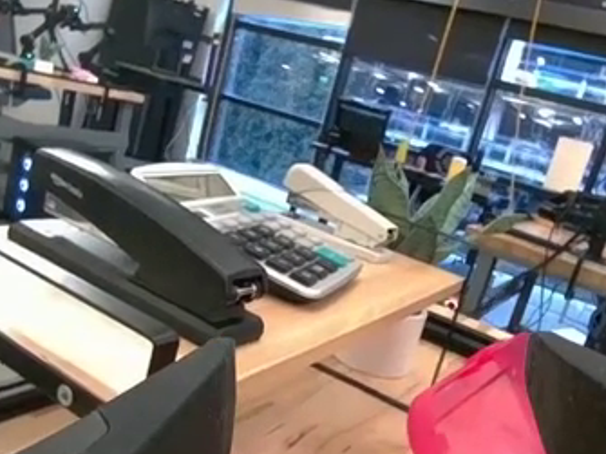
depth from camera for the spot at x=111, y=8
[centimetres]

Around 343.0 centimetres.

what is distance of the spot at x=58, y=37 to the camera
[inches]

Around 120.2 inches.

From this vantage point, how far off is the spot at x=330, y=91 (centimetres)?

Around 409.8 centimetres.

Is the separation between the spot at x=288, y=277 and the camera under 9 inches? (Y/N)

N.

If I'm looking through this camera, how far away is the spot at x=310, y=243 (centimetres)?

Around 43.5 centimetres.

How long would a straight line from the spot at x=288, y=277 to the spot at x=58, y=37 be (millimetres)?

Around 3117 millimetres.

